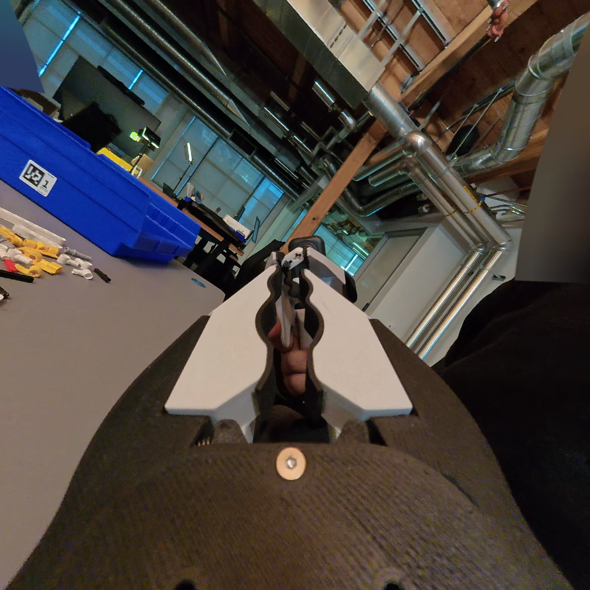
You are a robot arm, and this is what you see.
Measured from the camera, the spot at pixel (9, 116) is 31.5cm away.
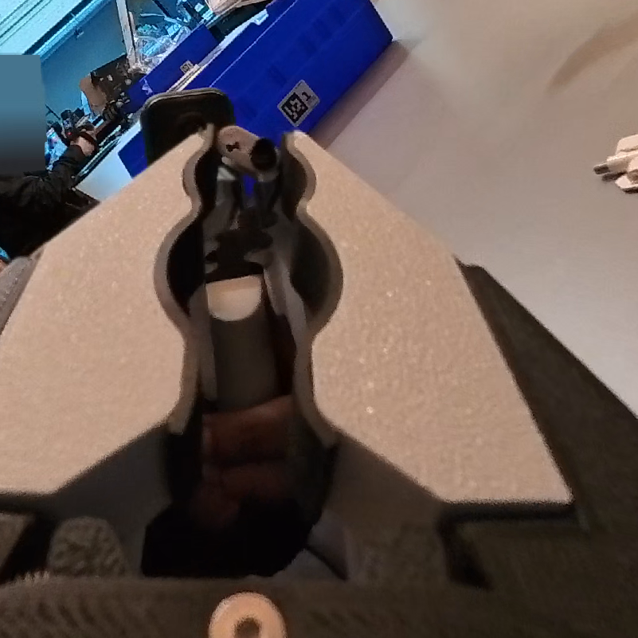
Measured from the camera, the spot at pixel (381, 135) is 48.2cm away.
